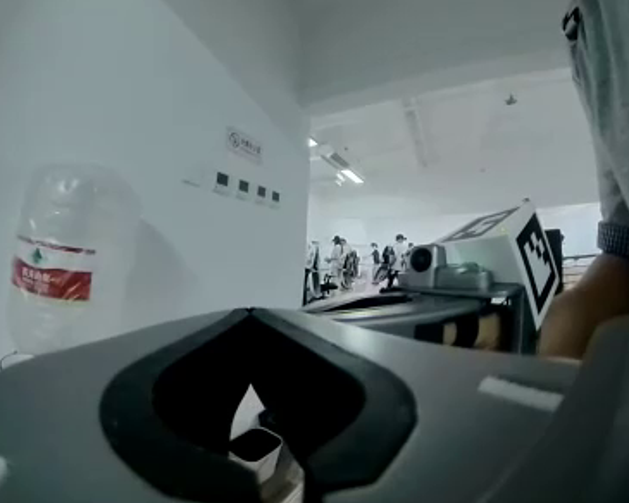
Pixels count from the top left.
what is distance of the spot at column 297, row 7 to the camera
Answer in cm. Round it.
155
Camera-to-spot at column 247, row 198 range, in cm? Round it.
113
Locate a bottle with one point.
column 57, row 257
